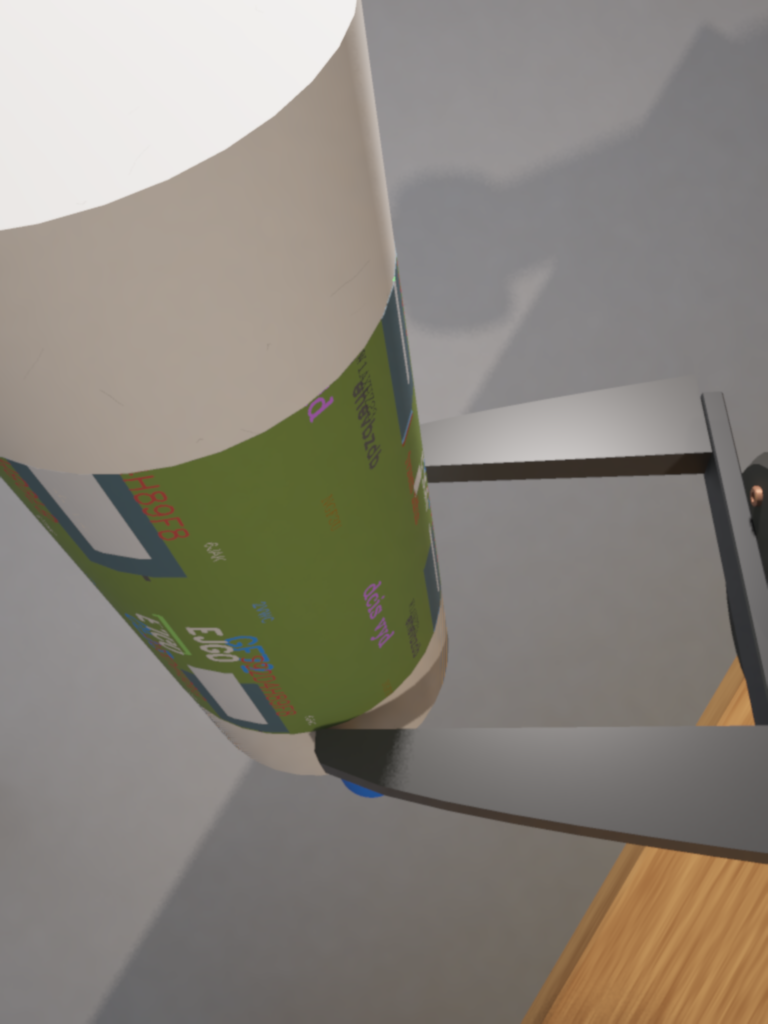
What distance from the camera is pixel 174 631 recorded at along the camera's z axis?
161mm

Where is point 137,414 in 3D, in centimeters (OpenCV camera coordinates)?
(-3.1, -1.2, 10.6)

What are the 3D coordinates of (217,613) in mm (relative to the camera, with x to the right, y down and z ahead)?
(-30, 18, 151)

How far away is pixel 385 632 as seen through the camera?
18.5cm

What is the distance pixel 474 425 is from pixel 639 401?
47 mm

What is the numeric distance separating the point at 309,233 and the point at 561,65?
156.5 centimetres

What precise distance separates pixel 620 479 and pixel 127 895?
1051mm

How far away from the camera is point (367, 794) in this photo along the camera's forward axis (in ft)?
1.121

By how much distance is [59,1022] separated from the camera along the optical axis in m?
1.366

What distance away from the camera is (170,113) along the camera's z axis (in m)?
0.090

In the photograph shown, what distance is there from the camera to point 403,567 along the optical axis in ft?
0.575

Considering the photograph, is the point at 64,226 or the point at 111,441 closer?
the point at 64,226

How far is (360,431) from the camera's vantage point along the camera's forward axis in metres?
0.133

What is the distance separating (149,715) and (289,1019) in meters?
0.534

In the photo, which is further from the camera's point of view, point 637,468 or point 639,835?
point 637,468

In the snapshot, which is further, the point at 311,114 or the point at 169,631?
the point at 169,631

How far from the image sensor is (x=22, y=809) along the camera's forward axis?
1386 mm
